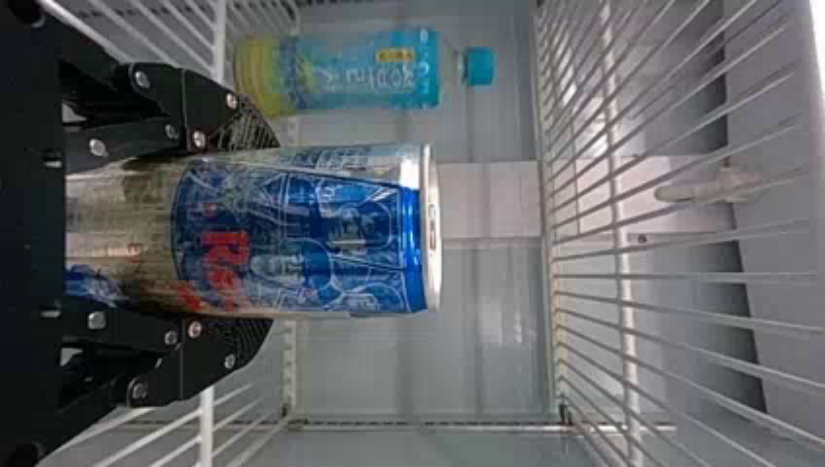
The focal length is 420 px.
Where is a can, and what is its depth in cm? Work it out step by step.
Location: (271, 232)
Endpoints: (252, 152), (255, 316)
Span in pixels = sqrt((255 - 252)**2 + (316 - 152)**2) = 164 px
Physical span ~ 5.0 cm
Distance = focal length * physical span / span in pixels = 420 * 5.0 / 164 = 12.8 cm
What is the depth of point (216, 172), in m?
0.126
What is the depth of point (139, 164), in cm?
13.2
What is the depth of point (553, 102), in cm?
43.4
